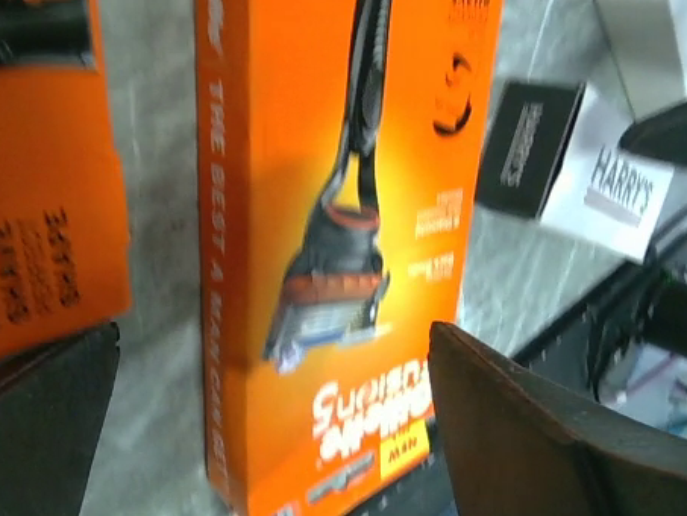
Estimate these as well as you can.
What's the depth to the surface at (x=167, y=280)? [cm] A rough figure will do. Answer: Roughly 16 cm.
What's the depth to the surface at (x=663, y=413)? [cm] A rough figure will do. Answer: Roughly 76 cm.
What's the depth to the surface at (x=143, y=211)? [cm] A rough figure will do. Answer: Roughly 15 cm.
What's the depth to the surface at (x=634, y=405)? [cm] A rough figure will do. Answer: Roughly 62 cm.
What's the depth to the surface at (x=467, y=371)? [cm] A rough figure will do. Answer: Roughly 12 cm.
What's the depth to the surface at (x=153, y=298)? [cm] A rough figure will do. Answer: Roughly 16 cm.
